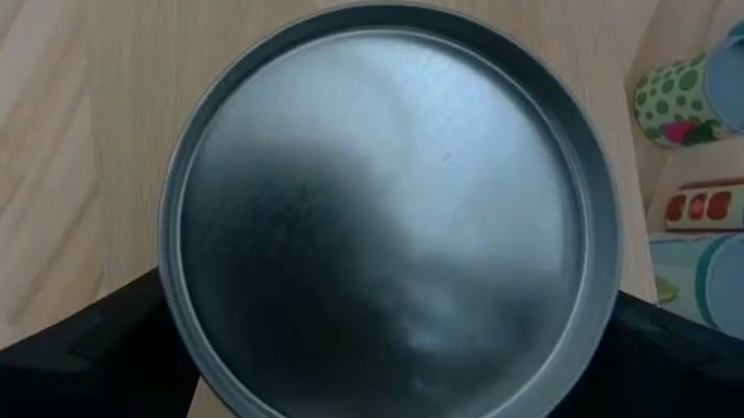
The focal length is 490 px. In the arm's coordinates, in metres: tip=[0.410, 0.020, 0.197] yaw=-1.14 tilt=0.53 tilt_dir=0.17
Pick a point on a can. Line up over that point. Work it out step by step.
Can: at (389, 222)
Spot straight below the gripper: (369, 274)
Error right in the image ≈ -0.003 m
Error up in the image ≈ 0.009 m
Image right, in the arm's axes = (cos(yaw), sin(yaw)) = (cos(-1.14), sin(-1.14)) = (0.418, -0.909)
Image up, in the arm's axes = (-sin(yaw), cos(yaw)) = (0.909, 0.418)
Move = error right × image right + error up × image up = -0.003 × (0.418, -0.909) + 0.009 × (0.909, 0.418) = (0.007, 0.006) m
New position = tip + move = (0.410, 0.020) + (0.007, 0.006) = (0.417, 0.026) m
Distance to move = √(0.007² + 0.006²) = 0.009 m
Already lined up (within 0.02 m)? 0.009 < 0.02, so yes
